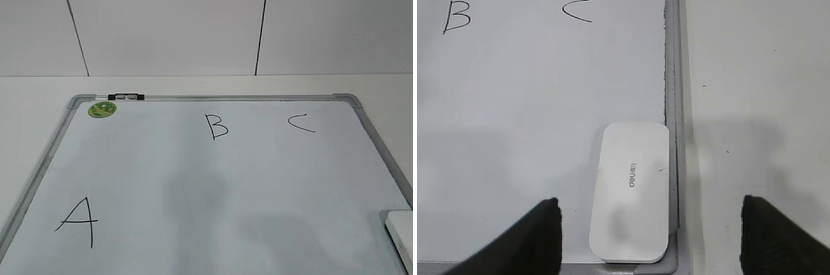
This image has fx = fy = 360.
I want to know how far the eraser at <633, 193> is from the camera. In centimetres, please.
about 29.0 centimeters
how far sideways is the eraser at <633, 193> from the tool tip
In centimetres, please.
1.1 centimeters to the left
